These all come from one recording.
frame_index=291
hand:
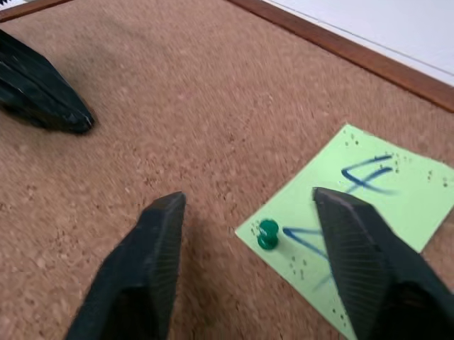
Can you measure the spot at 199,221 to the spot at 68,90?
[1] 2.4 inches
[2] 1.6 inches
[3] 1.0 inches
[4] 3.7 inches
4
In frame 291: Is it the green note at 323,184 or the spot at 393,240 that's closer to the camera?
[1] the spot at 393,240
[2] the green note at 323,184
1
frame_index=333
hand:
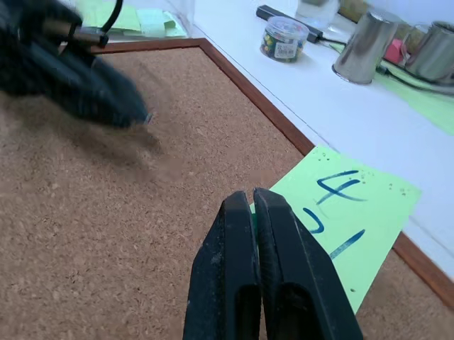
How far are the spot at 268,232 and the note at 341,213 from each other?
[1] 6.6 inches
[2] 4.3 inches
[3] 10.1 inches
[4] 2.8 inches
4
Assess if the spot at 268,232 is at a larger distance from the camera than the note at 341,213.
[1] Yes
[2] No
2
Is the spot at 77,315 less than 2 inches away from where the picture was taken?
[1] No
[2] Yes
1
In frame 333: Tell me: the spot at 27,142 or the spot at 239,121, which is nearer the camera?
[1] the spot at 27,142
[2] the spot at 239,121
1
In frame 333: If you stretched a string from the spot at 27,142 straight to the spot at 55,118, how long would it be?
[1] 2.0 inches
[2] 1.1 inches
2
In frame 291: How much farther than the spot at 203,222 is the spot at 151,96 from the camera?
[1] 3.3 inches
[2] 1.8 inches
2
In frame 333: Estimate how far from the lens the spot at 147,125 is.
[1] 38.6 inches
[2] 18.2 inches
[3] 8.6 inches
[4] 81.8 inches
3
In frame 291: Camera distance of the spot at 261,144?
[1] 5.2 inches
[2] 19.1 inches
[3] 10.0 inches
1
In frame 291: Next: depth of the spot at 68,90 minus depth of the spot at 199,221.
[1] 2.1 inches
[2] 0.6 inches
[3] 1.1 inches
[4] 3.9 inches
3
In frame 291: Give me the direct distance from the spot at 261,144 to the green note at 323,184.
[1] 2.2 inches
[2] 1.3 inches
2
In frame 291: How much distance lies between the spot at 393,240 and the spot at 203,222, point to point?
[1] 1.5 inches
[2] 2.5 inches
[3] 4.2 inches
2
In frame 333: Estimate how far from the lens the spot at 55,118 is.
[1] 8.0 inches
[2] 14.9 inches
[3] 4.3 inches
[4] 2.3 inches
1
